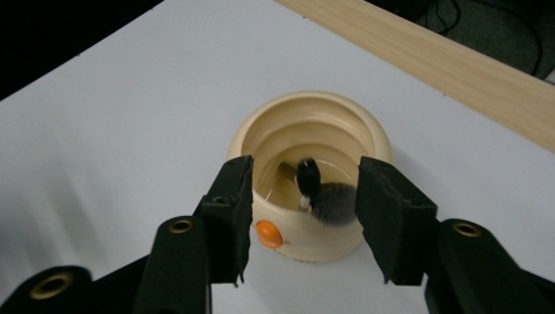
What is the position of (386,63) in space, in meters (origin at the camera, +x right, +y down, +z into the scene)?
(0.123, -0.105, 0.319)

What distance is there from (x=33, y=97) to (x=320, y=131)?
391mm

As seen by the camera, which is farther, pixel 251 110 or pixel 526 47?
pixel 526 47

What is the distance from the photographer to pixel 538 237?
21.5cm

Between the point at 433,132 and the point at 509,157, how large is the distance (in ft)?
0.211

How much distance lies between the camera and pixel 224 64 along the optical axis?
1.157 ft

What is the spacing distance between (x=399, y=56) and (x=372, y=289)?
275 mm

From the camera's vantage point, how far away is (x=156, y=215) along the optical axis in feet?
0.886

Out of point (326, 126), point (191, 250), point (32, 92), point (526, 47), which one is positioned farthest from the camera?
point (526, 47)

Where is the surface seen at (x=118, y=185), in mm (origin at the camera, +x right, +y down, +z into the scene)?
(-164, 29, 293)

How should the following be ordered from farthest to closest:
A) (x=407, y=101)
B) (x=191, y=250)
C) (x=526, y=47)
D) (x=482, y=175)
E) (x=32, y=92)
(x=526, y=47), (x=32, y=92), (x=407, y=101), (x=482, y=175), (x=191, y=250)

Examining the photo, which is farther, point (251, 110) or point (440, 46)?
point (440, 46)

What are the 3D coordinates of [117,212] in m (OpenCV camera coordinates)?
(-0.157, 0.055, 0.278)

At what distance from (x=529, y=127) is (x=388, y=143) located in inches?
8.77

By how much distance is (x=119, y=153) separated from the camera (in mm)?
312

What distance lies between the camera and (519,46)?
46.04 inches

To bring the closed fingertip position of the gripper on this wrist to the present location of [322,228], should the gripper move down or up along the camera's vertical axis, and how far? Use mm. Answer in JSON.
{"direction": "down", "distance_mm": 31}

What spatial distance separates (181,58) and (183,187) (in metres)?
0.187

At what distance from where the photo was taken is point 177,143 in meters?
0.306

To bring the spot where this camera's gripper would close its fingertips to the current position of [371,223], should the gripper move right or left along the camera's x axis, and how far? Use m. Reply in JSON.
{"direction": "right", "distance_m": 0.020}

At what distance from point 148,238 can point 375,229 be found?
0.771ft

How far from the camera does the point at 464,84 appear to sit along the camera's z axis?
0.319m

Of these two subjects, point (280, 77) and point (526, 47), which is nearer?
point (280, 77)

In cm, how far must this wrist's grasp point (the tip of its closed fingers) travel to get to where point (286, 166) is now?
13.5

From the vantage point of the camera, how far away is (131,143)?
31.6 cm

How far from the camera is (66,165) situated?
1.031ft

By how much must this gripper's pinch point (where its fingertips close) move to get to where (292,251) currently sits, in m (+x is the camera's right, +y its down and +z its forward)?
(0.002, 0.058, 0.080)
